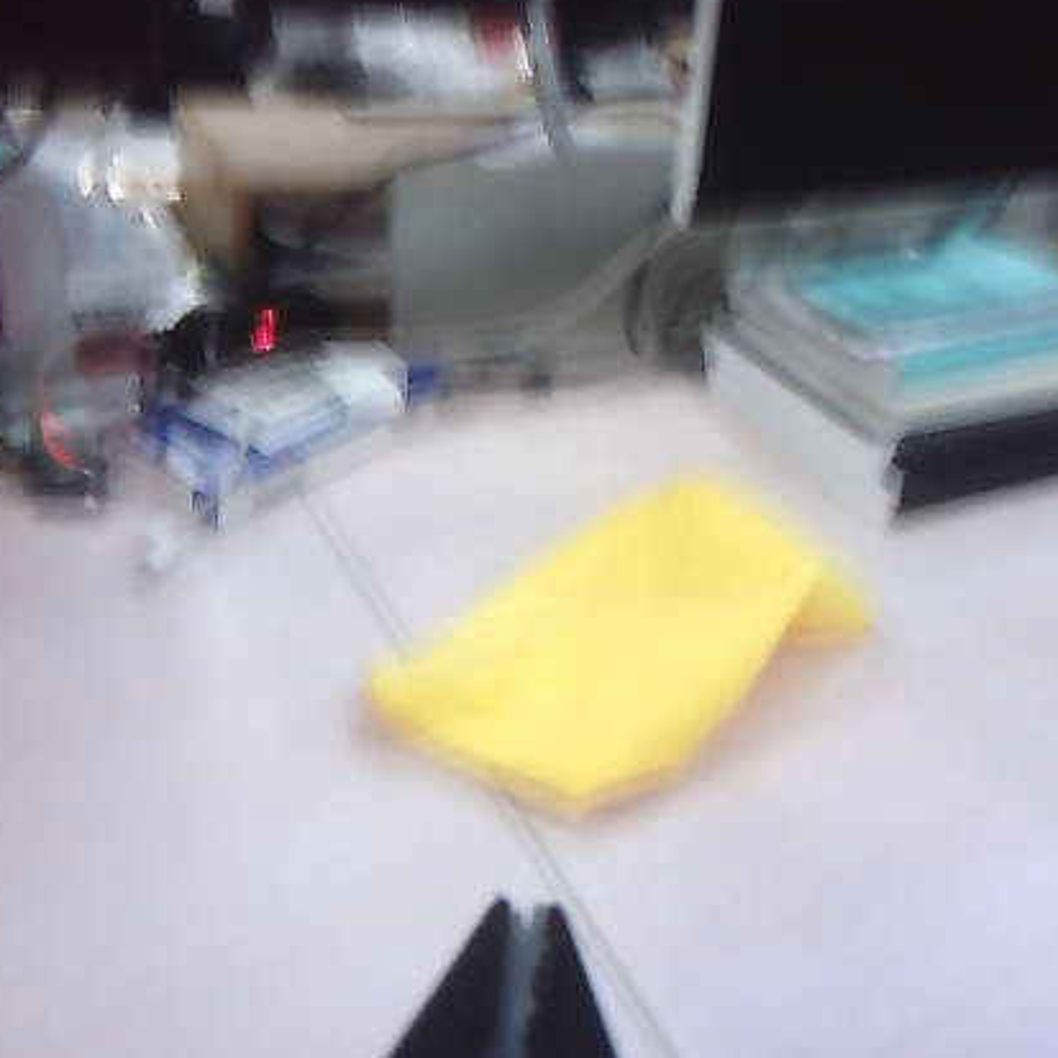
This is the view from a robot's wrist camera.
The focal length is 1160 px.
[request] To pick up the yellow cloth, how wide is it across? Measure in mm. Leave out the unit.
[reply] 192
